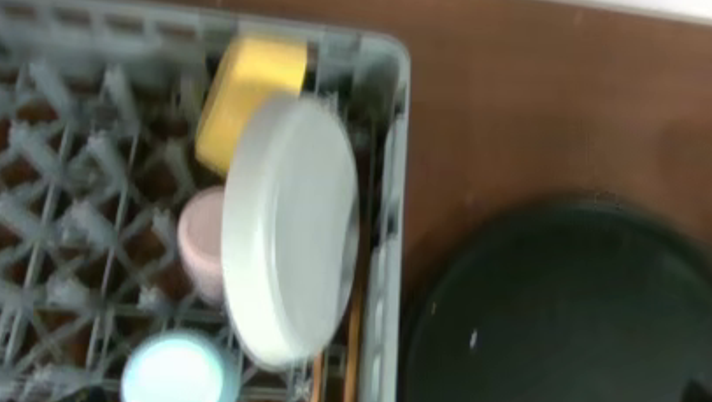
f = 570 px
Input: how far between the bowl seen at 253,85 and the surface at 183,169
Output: 13.1 cm
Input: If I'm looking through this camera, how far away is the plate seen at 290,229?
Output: 33.5 cm
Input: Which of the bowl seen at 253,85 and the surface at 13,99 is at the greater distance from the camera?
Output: the surface at 13,99
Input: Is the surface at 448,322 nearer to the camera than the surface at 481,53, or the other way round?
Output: the surface at 448,322
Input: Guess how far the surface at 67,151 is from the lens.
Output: 48.7 cm
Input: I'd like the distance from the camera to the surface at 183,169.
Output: 49.1 cm
